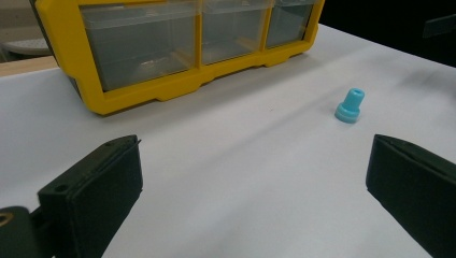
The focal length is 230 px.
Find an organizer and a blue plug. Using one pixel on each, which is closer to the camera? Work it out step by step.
Organizer: pixel (140, 49), depth ~ 24.1 cm
Blue plug: pixel (347, 111), depth ~ 27.8 cm
Depths: 24.1 < 27.8
Closer: organizer
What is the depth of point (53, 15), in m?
0.169
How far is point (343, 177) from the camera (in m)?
0.216
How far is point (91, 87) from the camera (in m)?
0.215
